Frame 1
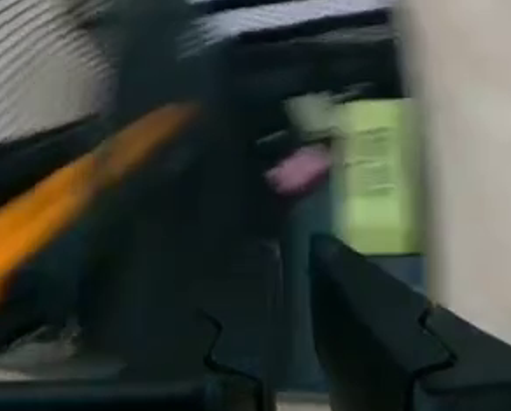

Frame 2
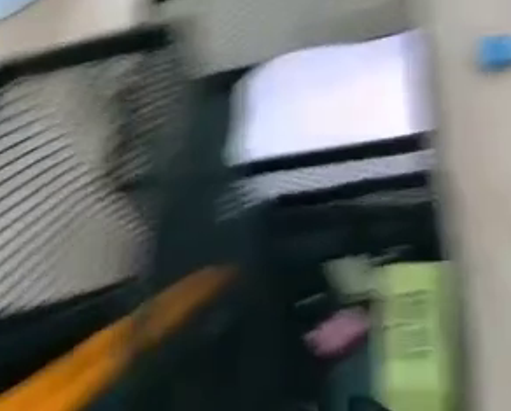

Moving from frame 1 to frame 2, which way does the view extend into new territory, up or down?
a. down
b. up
b
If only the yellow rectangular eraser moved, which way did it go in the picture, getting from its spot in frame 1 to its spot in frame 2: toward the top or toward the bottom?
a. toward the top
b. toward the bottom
b
